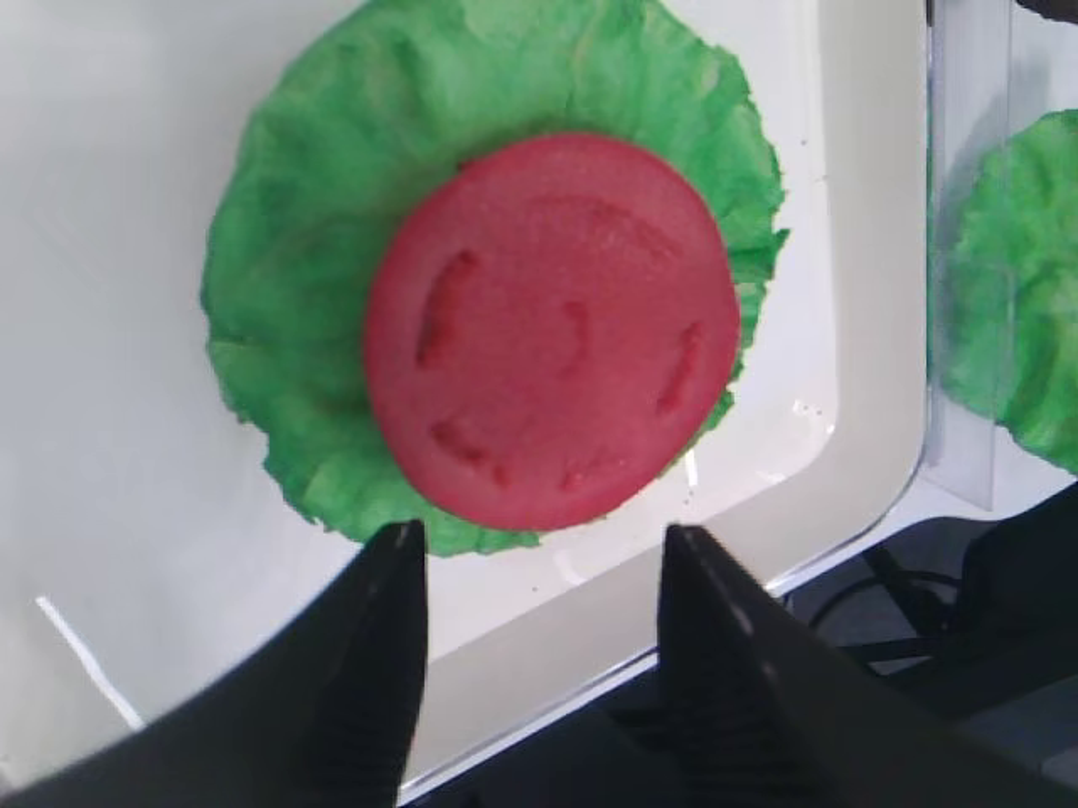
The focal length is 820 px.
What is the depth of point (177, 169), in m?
0.149
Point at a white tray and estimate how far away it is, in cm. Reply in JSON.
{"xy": [133, 337], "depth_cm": 15.7}
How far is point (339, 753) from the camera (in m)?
0.074
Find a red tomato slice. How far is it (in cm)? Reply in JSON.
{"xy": [555, 329], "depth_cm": 15.7}
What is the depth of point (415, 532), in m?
0.112
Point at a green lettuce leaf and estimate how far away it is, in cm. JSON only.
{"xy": [319, 221], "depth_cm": 14.3}
